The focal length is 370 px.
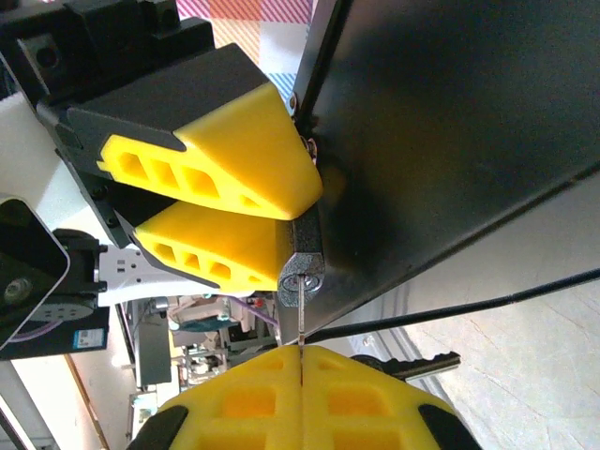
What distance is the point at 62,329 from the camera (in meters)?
0.900

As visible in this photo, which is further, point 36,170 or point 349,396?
point 36,170

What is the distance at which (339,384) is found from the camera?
2.80 inches

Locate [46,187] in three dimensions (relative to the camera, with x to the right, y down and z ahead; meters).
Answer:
(-0.096, -0.015, 0.141)

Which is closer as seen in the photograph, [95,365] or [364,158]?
[364,158]

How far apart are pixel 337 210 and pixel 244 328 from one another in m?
1.502

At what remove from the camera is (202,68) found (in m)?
0.114

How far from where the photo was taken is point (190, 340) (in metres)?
3.916

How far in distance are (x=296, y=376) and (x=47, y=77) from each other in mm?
119

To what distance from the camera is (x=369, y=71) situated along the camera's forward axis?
85 millimetres

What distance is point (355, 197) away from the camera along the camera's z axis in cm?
10.0

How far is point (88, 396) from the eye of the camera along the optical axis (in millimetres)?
3985

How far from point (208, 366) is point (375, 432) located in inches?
171.48

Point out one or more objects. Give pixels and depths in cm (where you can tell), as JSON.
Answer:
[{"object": "key", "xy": [302, 323]}, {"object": "padlock", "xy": [303, 267], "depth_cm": 10.1}, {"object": "box lid", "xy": [441, 122], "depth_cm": 6.4}]

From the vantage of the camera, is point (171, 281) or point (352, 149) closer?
point (352, 149)

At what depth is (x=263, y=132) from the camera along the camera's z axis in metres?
0.101

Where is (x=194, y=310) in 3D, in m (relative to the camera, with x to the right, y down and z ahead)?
(-0.409, 0.342, 1.488)
